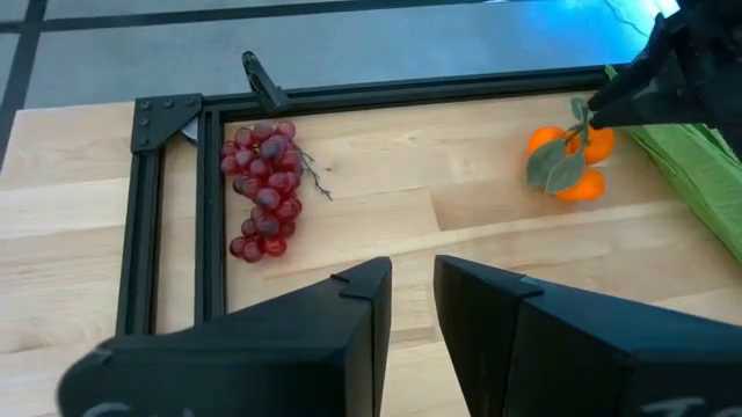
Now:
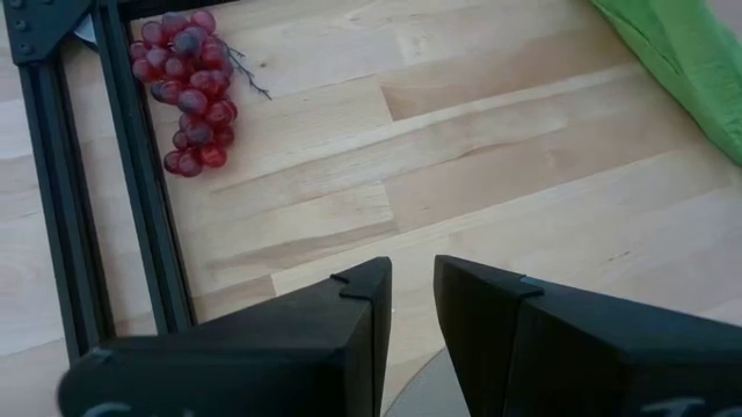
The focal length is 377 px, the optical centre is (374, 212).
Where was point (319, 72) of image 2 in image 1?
[377, 180]
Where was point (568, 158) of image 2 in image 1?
[610, 285]
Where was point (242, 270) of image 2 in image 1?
hidden
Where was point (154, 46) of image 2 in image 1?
[243, 148]
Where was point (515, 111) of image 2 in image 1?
[557, 234]
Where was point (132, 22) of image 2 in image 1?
[227, 124]
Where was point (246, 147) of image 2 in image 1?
[303, 240]
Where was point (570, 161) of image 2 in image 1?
[613, 289]
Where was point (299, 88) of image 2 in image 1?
[358, 193]
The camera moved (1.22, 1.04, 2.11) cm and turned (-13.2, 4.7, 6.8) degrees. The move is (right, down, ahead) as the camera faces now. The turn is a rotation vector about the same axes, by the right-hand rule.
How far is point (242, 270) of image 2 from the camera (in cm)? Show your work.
Same point in image 1: hidden, so can't triangulate
Depth by eye ≈ 28.0 cm
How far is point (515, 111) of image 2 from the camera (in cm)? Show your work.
Same point in image 1: (557, 234)
Lens distortion: small
With the camera's turn undone = (557, 234) rotated by (13.2, -4.7, -6.8) degrees = (519, 128)
Shift in y = 128 − 111 = 17 px
Pixels from centre = 128 − 212 = -84 px
Depth = (focal length × move down − pixels from centre × move ahead) / shift = (377 × 1.04 − (-84) × 2.11) / 17 = (392.08 − (-177.24)) / 17 = 569.32 / 17 = 33.5 cm
